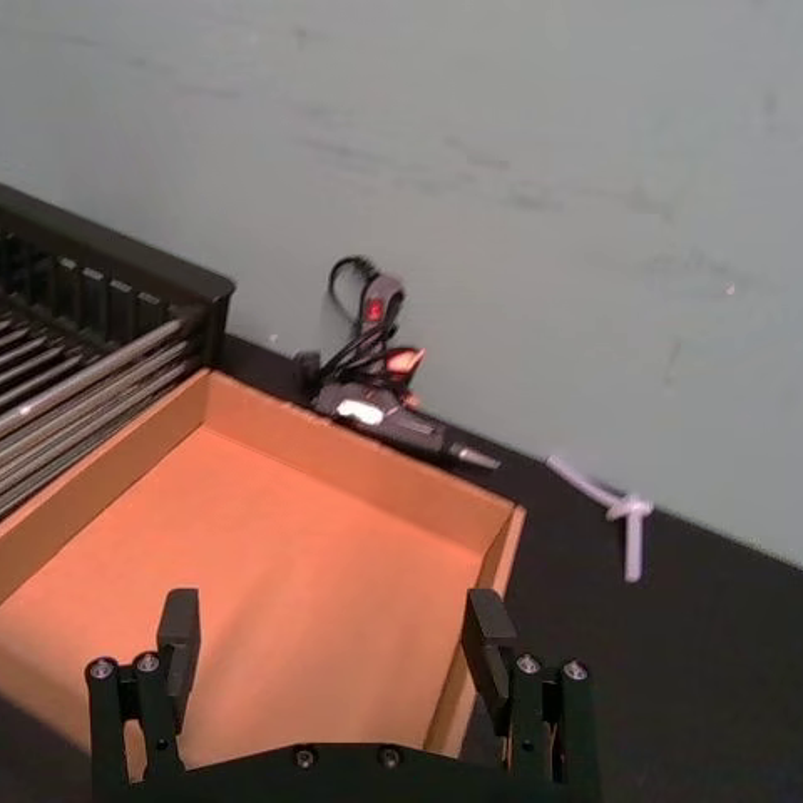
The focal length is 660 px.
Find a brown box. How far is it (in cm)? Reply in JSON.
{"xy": [330, 551], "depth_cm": 35.4}
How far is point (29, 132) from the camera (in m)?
0.530
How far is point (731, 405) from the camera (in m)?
0.387
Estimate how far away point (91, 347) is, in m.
0.443
